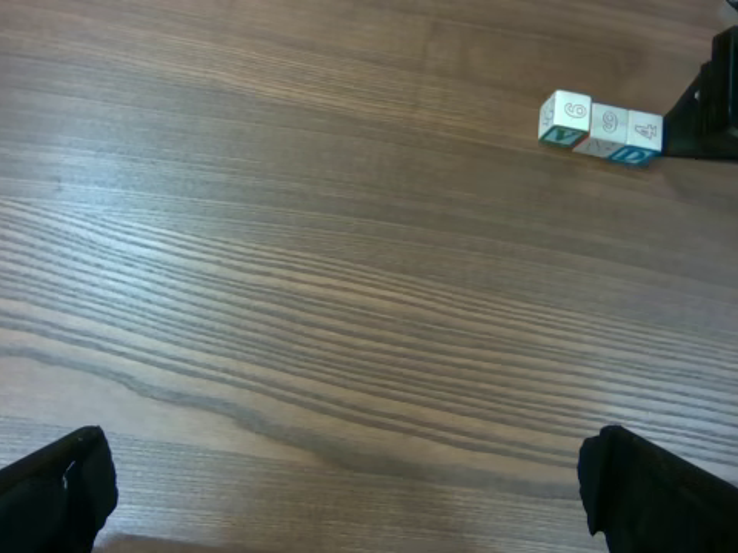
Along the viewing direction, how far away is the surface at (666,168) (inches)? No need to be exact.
17
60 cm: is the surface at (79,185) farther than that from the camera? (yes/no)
no
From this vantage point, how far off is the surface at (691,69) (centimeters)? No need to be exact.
45
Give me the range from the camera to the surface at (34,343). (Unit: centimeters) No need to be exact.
35
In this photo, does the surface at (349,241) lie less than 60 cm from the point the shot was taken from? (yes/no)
yes
